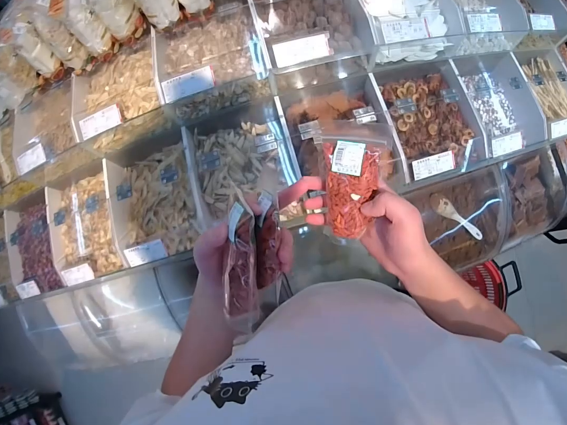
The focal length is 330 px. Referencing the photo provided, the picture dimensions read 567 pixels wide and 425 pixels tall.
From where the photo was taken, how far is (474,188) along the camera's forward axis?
0.830 metres

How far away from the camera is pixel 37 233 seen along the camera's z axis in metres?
0.628

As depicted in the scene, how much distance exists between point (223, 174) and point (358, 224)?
1.116 ft

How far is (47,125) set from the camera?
1.987ft

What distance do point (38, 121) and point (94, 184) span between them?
0.232 metres

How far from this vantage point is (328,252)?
0.915m

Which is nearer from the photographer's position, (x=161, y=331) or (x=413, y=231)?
(x=413, y=231)

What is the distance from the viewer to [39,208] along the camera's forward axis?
689 mm

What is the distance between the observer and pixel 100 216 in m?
0.654

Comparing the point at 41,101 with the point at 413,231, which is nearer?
the point at 413,231

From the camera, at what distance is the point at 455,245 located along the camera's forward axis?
0.860 meters

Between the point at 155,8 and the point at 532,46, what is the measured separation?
86.8 cm

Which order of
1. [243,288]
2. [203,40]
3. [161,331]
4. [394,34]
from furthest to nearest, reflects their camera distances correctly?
[161,331]
[203,40]
[394,34]
[243,288]

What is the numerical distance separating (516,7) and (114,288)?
4.326 feet

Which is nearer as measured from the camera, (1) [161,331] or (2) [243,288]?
(2) [243,288]

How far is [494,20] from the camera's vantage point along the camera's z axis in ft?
1.575

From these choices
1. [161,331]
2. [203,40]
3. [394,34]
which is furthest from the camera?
[161,331]

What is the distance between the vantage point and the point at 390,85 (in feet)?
2.095

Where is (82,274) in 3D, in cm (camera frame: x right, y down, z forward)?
(-43.9, 13.6, 59.6)

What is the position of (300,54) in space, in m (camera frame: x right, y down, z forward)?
(0.023, -0.267, 0.502)

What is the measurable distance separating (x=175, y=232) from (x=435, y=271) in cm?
49.5

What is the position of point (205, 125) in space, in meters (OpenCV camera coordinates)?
(-0.165, -0.179, 0.647)

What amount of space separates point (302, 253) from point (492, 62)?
2.487ft
